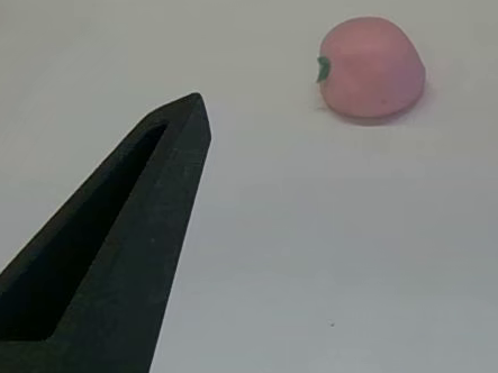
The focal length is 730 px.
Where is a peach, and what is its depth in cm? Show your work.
Pixel: (371, 69)
Opposite edges: (372, 17), (372, 124)
Size in pixels = 124 - 17 = 107 px
Physical size: about 6.4 cm
Depth = focal length * physical size / size in pixels = 730 * 6.4 / 107 = 43.7 cm
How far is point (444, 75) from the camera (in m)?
0.46
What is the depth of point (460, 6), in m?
0.53
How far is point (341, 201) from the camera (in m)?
0.39
